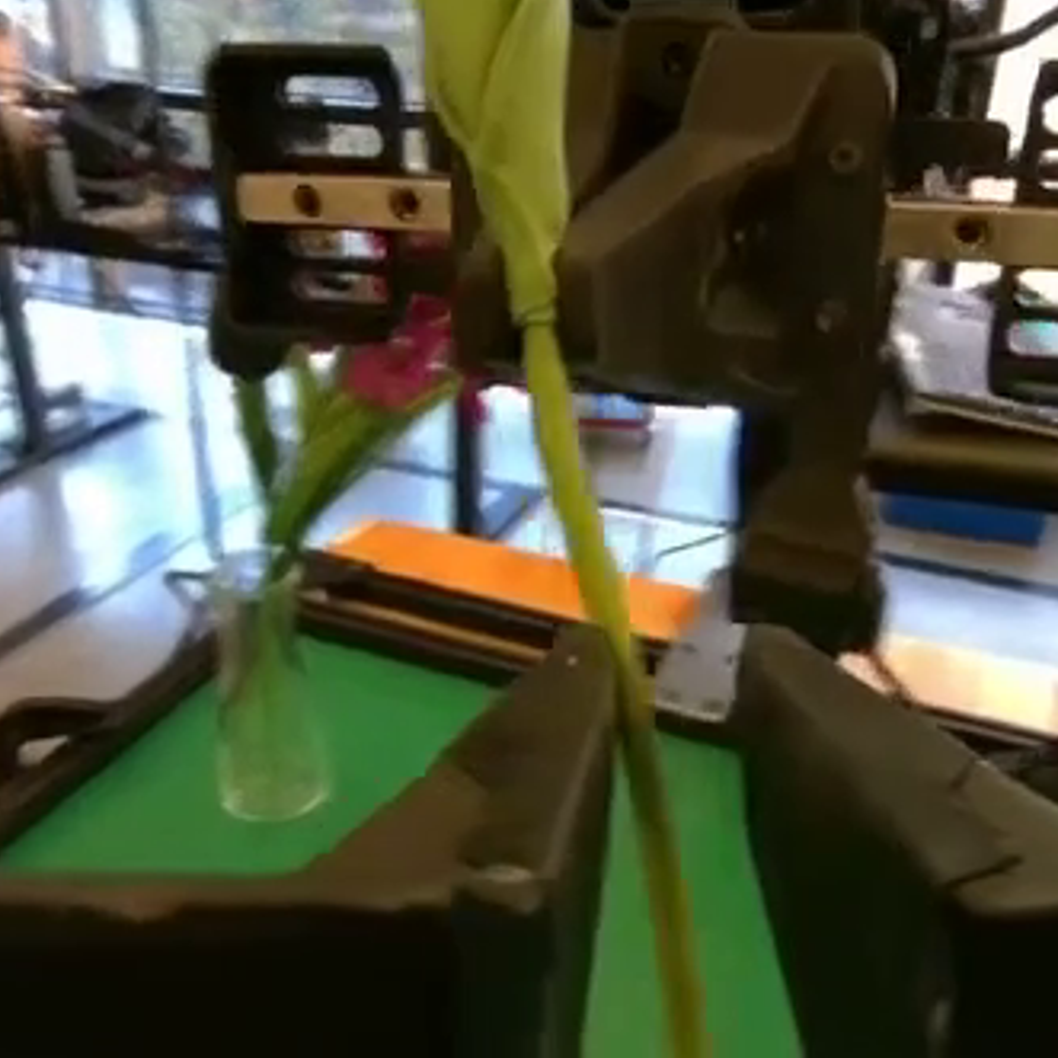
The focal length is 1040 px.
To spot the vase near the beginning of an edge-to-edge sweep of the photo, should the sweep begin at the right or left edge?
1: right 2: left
2
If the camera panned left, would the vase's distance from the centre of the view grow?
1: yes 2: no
2
